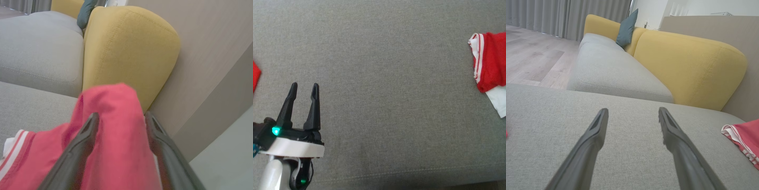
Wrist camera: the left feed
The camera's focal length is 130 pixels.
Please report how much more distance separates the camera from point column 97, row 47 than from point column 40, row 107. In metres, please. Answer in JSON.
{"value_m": 0.196}

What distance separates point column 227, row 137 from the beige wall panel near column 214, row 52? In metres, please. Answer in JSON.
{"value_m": 0.352}

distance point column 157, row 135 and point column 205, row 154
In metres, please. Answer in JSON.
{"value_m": 0.658}

